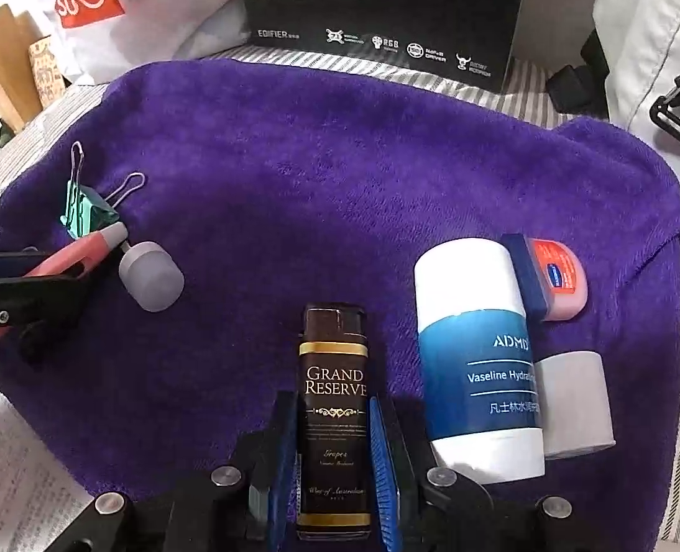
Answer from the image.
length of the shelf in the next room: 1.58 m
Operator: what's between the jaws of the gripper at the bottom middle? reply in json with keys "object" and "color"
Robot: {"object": "small bottle-shaped item labelled grand reserve", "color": "dark brown with gold bands"}
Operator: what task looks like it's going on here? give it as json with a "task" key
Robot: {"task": "picking up or placing a small item with a gripper"}
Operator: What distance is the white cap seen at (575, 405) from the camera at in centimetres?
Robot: around 9.5 cm
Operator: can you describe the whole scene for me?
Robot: a purple towel is spread over a striped surface with a few small items on it, including a blue and white bottle, a little pink container, a white cylinder and a teal binder clip. black gripper parts reach in from the bottom and the left. behind the towel there's a black edifier box and some white bags.
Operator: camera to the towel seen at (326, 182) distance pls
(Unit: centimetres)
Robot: around 18.2 cm
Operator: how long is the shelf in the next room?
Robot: 1.58 m
